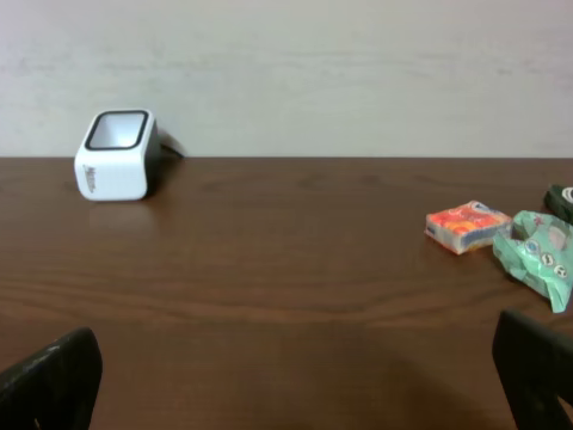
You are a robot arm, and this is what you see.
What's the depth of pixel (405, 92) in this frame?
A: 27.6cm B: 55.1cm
B
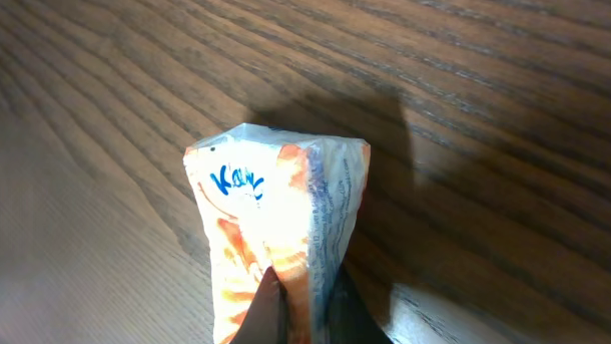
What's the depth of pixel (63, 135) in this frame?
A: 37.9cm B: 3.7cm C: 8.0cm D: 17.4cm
D
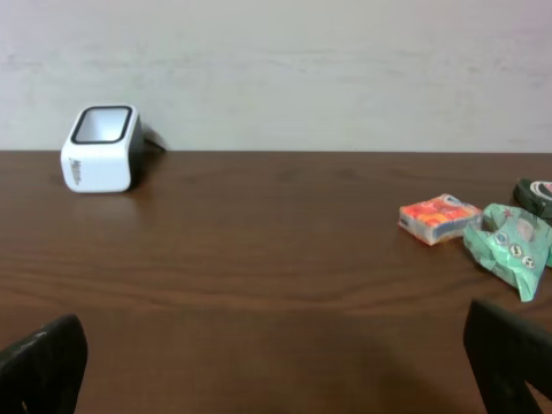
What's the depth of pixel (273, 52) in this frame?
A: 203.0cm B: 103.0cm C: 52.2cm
C
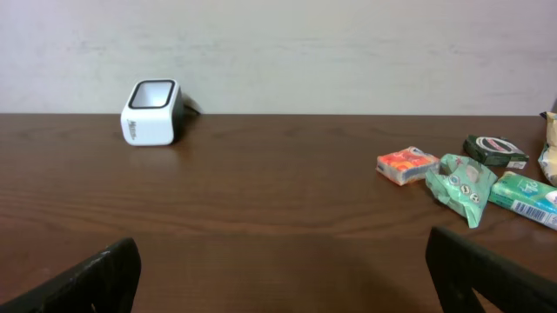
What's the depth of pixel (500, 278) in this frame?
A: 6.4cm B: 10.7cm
A
